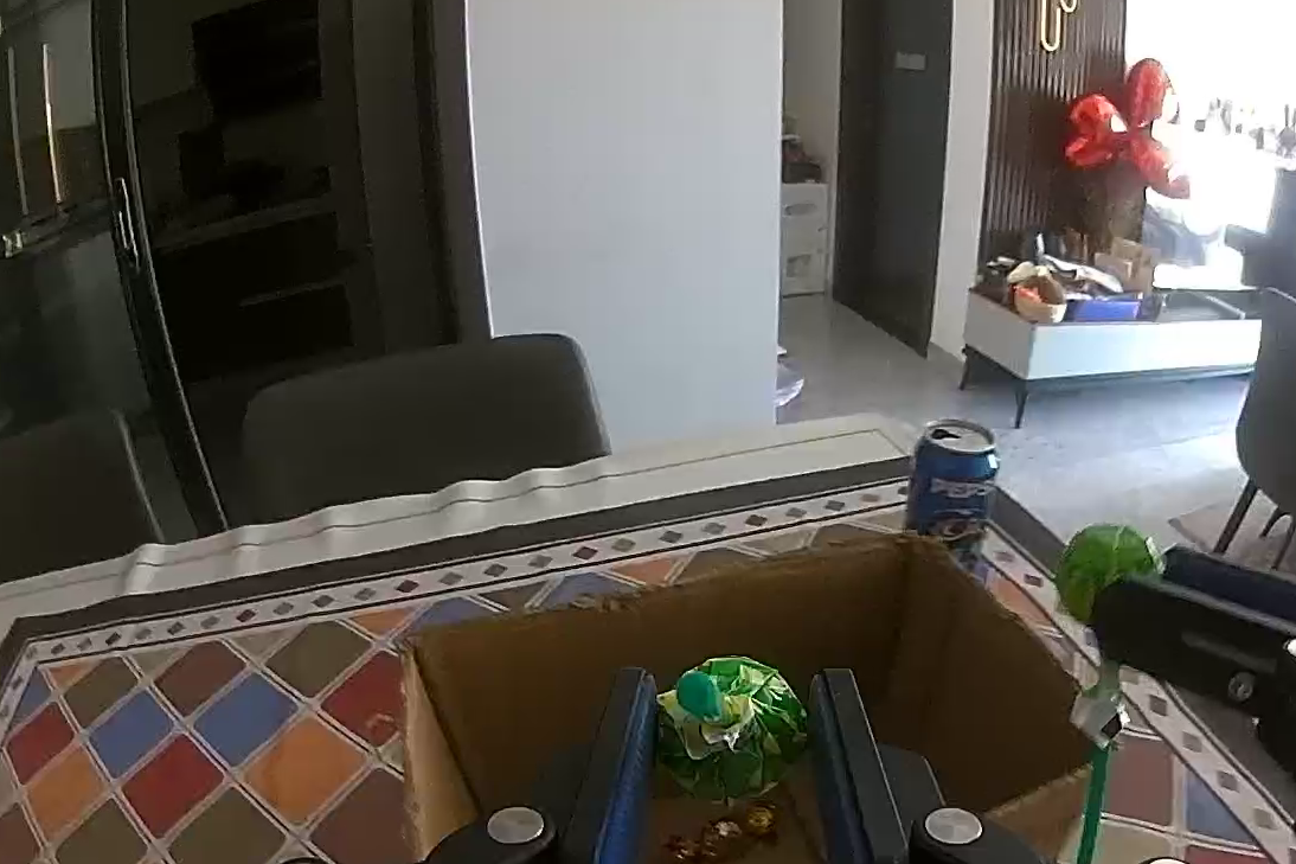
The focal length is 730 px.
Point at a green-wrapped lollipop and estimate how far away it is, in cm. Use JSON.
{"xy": [730, 724], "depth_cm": 10.7}
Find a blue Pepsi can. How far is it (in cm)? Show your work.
Location: (955, 499)
Endpoints: (909, 484), (993, 499)
Size in the image = √((993 - 909)² + (499 - 484)²) = 85 px
True size ≈ 6.1 cm
Distance from the camera = focal length × true size / size in the image = 730 × 6.1 / 85 = 52.4 cm
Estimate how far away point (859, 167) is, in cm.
326.2
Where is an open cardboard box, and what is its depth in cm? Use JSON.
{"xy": [659, 619], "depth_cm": 29.5}
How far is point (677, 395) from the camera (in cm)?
152.1
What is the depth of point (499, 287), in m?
1.268
